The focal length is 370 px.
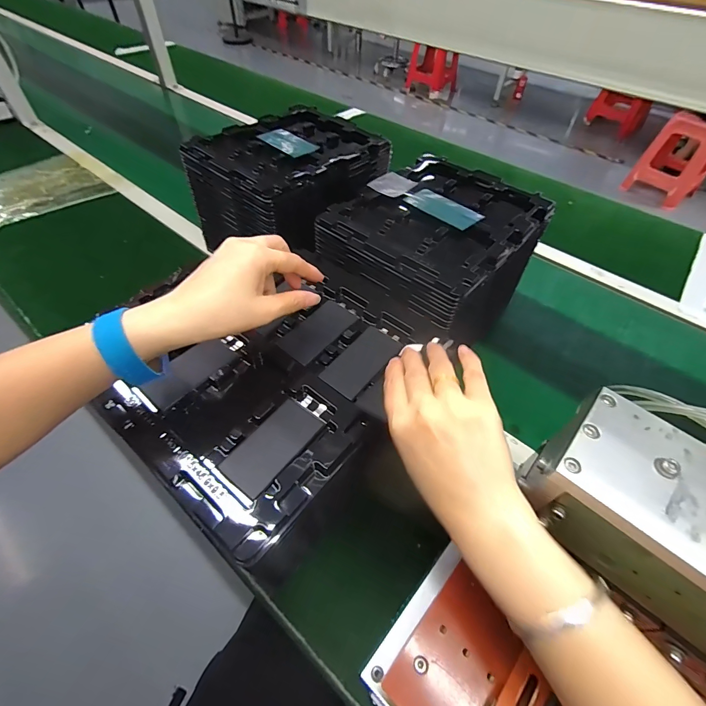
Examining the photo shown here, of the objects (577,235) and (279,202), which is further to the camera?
(577,235)

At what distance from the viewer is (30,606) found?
0.558m

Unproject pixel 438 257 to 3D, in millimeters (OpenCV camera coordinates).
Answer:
(100, -111, 426)

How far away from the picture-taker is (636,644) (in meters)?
0.188

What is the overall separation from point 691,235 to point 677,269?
0.143 m

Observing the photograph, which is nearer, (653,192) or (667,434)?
(667,434)

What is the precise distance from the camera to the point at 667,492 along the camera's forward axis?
205 mm

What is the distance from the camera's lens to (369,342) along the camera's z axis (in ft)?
1.234

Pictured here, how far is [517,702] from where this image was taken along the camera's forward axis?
24.2cm

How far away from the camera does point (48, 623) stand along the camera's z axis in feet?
1.906

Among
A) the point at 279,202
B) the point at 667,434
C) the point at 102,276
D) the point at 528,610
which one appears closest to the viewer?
the point at 528,610

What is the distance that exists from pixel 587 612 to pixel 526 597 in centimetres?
2.9

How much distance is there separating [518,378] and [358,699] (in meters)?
0.429

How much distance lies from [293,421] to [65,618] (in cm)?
62.8

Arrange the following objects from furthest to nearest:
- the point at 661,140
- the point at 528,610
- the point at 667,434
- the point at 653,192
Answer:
the point at 653,192 → the point at 661,140 → the point at 667,434 → the point at 528,610

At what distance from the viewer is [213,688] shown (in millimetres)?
474

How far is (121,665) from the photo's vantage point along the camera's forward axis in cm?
66.4

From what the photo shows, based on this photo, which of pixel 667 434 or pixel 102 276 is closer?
pixel 667 434

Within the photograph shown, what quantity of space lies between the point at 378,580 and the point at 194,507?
205 mm

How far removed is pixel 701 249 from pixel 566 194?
290mm

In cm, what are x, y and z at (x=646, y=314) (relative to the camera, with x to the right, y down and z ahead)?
(48.5, -6.4, 60.8)

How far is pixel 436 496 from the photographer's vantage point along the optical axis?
8.98 inches

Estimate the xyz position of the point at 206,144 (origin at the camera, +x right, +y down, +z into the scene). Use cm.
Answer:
(-22.6, -32.1, 56.6)
